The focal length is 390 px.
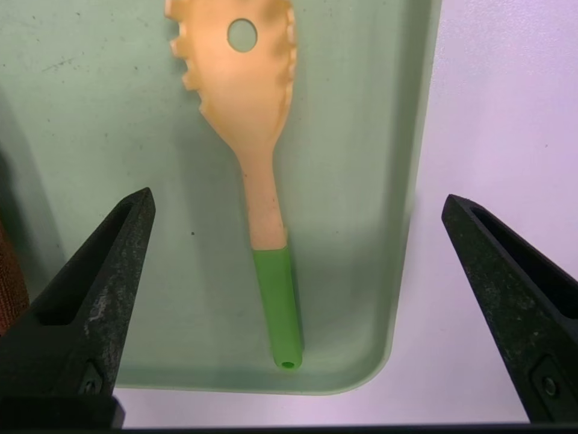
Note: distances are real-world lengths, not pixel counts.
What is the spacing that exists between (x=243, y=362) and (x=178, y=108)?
0.131 meters

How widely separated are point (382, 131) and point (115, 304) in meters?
0.102

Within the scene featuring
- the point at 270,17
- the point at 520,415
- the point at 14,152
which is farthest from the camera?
the point at 520,415

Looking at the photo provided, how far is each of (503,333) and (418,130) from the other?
7.0 cm

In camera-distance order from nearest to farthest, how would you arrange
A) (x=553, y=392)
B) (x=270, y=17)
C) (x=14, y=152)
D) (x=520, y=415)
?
(x=553, y=392)
(x=270, y=17)
(x=14, y=152)
(x=520, y=415)

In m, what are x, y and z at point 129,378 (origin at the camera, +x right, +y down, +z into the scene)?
(-0.086, 0.087, 0.204)

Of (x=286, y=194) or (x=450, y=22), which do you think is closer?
(x=450, y=22)

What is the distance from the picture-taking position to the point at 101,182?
0.152 meters

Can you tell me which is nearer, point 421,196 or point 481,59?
point 481,59

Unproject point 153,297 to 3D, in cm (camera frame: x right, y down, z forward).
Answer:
(-6.4, 3.8, 18.0)

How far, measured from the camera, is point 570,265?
164 mm

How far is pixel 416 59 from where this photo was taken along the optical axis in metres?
0.126

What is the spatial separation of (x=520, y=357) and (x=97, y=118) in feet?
0.488

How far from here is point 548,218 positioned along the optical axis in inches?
6.05

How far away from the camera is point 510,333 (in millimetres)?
93

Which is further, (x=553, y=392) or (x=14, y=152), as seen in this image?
(x=14, y=152)

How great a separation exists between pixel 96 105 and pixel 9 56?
0.106 feet

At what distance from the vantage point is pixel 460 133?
0.456 ft

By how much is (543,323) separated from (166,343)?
0.548 feet

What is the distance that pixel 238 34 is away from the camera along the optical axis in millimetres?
116

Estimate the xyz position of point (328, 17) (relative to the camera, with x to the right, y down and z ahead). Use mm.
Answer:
(12, -62, 121)

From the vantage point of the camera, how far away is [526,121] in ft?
0.446

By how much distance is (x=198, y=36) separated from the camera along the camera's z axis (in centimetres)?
11.5
